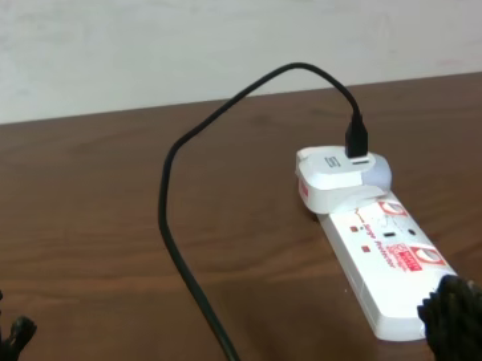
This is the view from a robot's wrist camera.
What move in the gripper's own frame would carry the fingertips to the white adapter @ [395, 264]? Right by 129 millimeters / down by 109 millimeters / forward by 166 millimeters.
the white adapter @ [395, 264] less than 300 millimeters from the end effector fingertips Yes.
